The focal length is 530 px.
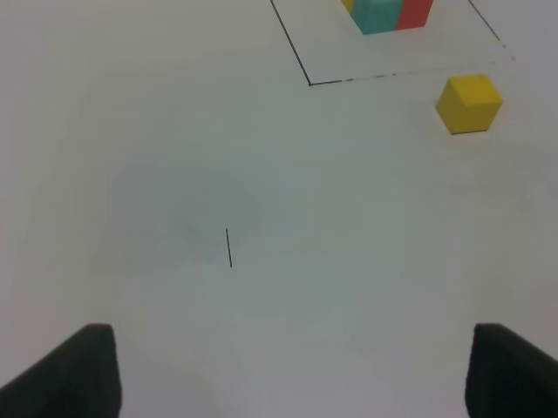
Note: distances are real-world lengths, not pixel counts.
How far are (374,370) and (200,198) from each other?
19.5 cm

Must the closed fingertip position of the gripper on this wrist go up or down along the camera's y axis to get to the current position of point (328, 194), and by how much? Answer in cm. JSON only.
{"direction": "up", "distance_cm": 4.6}

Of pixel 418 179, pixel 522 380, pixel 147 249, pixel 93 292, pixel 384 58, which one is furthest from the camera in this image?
pixel 384 58

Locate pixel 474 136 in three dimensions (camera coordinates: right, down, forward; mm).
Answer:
(184, -73, 513)

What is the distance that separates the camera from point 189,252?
0.414 metres

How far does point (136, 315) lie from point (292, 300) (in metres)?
0.113

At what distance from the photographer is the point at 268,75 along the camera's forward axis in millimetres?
543

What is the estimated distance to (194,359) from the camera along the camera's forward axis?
0.364 m

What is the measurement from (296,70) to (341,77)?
0.047 m

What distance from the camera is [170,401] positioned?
34.6cm

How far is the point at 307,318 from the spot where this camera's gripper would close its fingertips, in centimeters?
26.9

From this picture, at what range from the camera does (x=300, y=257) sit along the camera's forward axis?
1.372 feet

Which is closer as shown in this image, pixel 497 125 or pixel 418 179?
pixel 418 179

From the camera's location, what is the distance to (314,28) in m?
0.595

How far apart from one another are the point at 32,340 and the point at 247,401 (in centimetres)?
15.2

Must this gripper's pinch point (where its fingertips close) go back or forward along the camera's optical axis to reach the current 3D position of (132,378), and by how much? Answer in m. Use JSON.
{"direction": "back", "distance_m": 0.019}

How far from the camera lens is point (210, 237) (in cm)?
42.3

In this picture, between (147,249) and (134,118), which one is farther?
(134,118)

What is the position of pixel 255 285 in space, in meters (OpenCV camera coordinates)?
(-0.022, 0.055, 0.401)

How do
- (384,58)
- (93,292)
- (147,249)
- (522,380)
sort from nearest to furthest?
1. (522,380)
2. (93,292)
3. (147,249)
4. (384,58)

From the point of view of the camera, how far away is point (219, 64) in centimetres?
54.7

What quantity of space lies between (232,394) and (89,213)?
0.612 ft

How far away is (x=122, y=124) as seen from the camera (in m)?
0.487

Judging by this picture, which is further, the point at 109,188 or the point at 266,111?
the point at 266,111

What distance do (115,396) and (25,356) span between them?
0.303 m

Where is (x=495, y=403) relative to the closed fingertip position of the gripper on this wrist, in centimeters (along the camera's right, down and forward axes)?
(3.3, 0.3, -3.1)

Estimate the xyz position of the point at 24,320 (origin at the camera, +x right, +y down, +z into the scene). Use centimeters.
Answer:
(-18.0, 7.5, 37.2)
